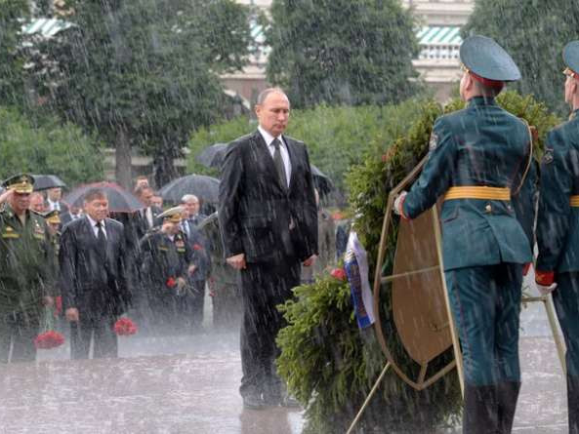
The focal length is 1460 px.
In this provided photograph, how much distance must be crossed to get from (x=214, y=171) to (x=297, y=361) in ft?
101

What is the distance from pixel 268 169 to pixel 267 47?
53520 millimetres

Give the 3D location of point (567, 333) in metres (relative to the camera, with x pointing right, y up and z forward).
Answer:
(1.33, -0.56, 7.01)

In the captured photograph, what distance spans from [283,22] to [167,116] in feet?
24.4

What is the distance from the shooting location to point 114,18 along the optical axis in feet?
162

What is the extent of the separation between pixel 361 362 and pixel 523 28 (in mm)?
42283

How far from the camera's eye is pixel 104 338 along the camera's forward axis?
476 inches

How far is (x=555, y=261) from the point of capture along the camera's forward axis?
7080 mm

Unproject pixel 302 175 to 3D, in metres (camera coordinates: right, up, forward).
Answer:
(0.08, 0.25, 8.70)

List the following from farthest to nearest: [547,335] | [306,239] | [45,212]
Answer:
1. [45,212]
2. [547,335]
3. [306,239]

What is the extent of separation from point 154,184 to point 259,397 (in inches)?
1951

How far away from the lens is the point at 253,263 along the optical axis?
8562 millimetres

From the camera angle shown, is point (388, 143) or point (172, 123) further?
point (172, 123)

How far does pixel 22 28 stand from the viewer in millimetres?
51297

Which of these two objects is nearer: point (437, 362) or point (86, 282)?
point (437, 362)

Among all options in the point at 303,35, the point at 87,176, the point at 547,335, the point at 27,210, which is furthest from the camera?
the point at 303,35

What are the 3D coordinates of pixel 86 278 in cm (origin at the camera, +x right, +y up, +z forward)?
(-169, -51, 1218)

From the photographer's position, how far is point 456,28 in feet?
228

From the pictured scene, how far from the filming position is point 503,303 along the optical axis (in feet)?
21.7

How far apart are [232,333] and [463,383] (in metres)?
9.72

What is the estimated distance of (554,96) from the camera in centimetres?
4639

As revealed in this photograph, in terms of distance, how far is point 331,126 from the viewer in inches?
1809

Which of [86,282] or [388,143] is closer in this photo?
[388,143]
